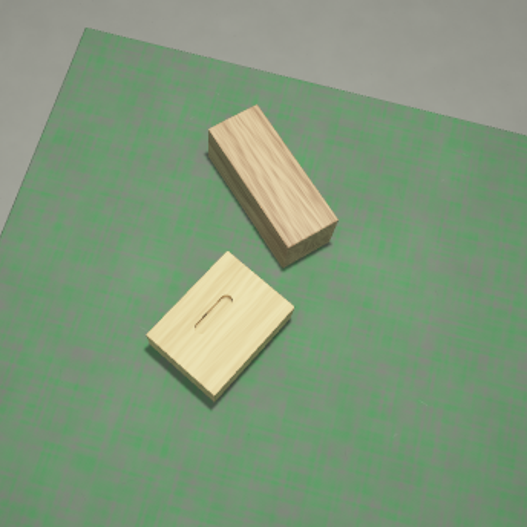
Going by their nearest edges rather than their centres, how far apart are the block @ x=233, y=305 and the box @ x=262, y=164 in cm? 3.1
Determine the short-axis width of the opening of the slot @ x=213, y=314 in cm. 1.1
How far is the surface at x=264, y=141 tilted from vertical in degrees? 90
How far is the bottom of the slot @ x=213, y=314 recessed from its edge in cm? 0.7
